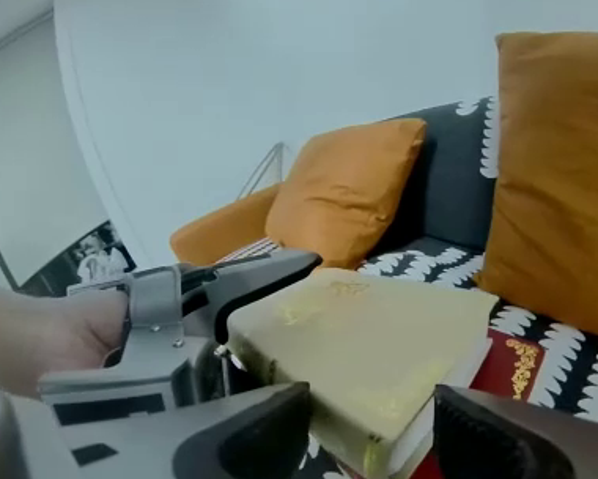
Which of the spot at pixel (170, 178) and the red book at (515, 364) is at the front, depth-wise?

red book at (515, 364)

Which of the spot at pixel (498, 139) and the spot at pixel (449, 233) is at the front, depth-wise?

spot at pixel (498, 139)

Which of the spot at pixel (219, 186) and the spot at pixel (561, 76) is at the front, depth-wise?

spot at pixel (561, 76)

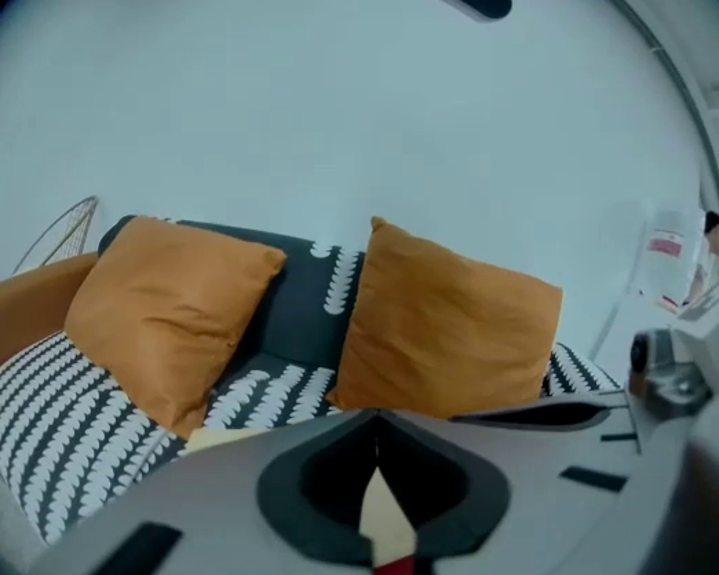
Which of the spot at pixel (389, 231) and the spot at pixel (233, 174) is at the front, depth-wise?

spot at pixel (389, 231)

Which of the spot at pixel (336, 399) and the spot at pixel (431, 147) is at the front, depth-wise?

spot at pixel (336, 399)

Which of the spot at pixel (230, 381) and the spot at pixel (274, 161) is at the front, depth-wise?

spot at pixel (230, 381)

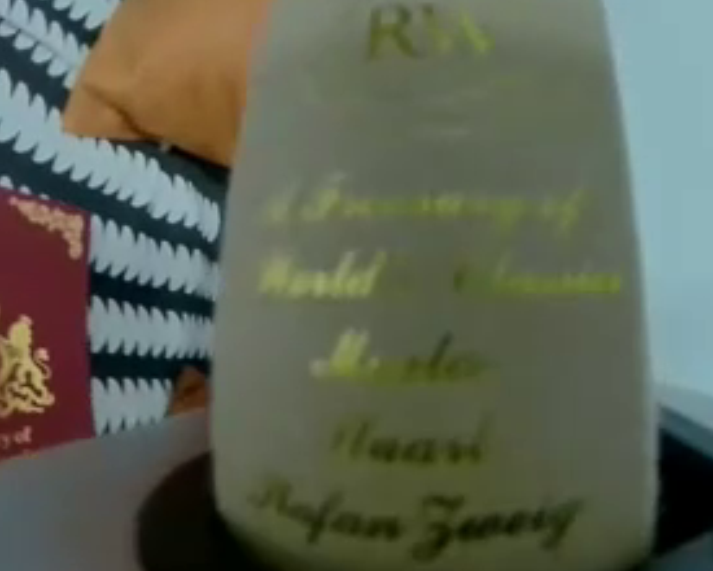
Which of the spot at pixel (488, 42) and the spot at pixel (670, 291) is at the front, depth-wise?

spot at pixel (488, 42)

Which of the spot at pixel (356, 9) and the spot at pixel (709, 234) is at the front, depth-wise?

spot at pixel (356, 9)

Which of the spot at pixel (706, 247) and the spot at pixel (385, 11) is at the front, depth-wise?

spot at pixel (385, 11)

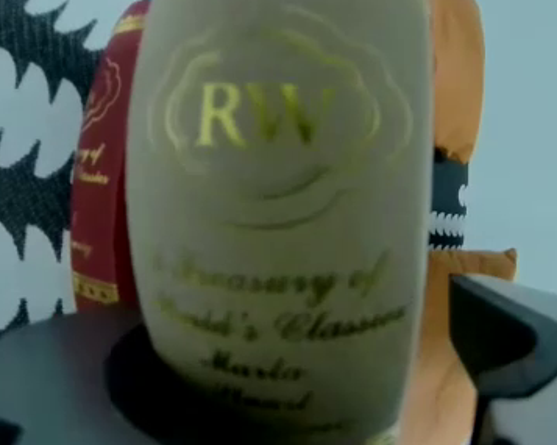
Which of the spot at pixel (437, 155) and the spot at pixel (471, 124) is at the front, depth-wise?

spot at pixel (471, 124)

